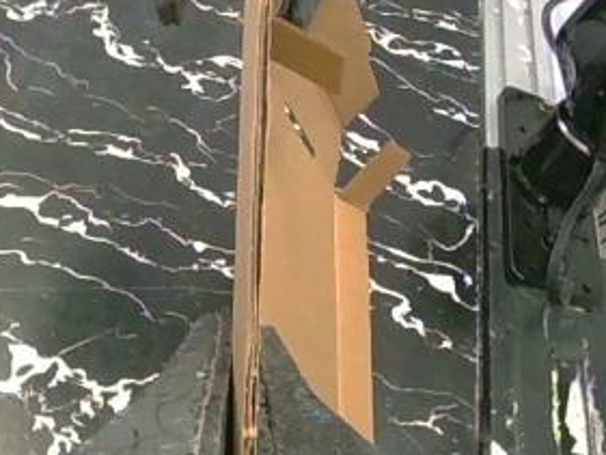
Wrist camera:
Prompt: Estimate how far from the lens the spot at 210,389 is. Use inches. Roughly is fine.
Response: It's roughly 4 inches from the lens.

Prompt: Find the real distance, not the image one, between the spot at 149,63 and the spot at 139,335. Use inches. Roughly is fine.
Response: Around 8 inches, point to point.

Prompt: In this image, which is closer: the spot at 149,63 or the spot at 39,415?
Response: The spot at 39,415 is in front.

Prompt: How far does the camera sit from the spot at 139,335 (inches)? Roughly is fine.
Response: Estimated at 17 inches.

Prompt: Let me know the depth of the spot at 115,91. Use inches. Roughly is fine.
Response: It's about 21 inches away.

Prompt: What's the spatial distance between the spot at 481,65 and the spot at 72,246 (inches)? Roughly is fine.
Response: About 16 inches, straight-line.

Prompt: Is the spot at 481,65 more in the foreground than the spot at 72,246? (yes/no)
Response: No.

